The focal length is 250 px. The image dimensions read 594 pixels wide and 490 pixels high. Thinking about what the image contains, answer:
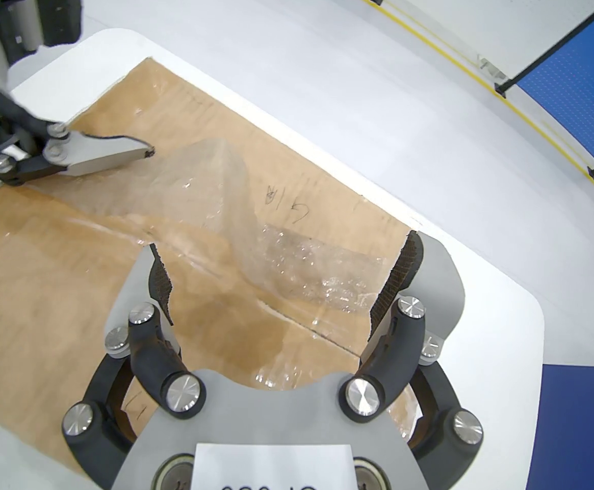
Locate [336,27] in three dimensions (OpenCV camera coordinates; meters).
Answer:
(0.284, -1.559, 1.604)

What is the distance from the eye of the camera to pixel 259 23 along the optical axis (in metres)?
1.365

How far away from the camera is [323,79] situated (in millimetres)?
1407

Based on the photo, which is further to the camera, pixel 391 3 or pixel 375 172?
pixel 391 3

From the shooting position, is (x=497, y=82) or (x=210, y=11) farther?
(x=497, y=82)

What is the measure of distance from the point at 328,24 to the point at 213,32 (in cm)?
86.0

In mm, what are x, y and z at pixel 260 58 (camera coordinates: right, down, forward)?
(-216, -1057, 1289)

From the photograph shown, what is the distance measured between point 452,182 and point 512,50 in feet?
4.997

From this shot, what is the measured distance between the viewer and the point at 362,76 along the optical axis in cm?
154.0

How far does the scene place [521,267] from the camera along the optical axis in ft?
5.193

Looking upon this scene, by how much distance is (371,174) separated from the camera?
1325 millimetres

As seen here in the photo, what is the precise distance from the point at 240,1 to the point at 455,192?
182.2 cm

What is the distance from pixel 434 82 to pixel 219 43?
162.7 centimetres

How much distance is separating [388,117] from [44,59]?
5.953 feet

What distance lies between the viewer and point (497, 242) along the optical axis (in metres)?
1.558

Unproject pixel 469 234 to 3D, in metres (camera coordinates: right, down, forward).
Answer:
(1.028, -0.061, 1.479)

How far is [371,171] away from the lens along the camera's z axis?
1332 mm

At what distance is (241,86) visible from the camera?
119.8 centimetres

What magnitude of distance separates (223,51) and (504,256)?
2080 mm

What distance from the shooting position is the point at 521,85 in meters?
2.046
